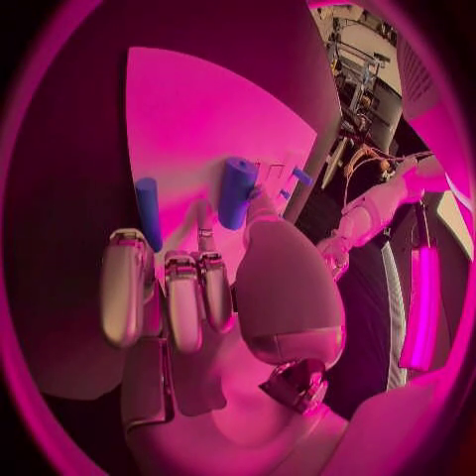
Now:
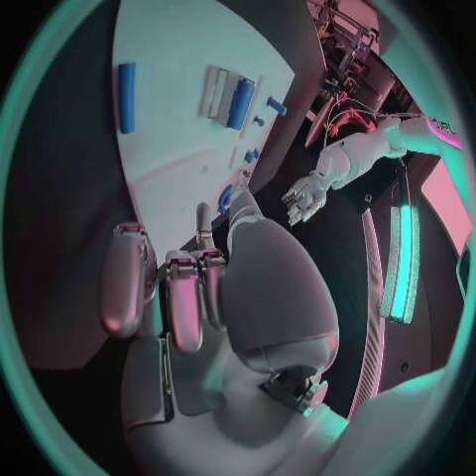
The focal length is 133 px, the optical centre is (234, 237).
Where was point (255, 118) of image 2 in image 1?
[280, 191]
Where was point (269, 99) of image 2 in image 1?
[293, 171]
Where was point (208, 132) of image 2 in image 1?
hidden
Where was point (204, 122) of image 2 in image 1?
hidden
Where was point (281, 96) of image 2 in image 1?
[303, 161]
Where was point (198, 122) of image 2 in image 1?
hidden
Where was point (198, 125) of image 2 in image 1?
hidden
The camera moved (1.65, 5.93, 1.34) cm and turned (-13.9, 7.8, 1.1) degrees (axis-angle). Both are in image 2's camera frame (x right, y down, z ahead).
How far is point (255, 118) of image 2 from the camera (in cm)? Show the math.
In image 1: (280, 191)
Lens distortion: too large to triangulate
Depth by eye ≈ 23.2 cm
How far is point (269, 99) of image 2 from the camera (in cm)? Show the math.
In image 1: (293, 171)
Lens distortion: too large to triangulate
Depth by eye ≈ 21.6 cm
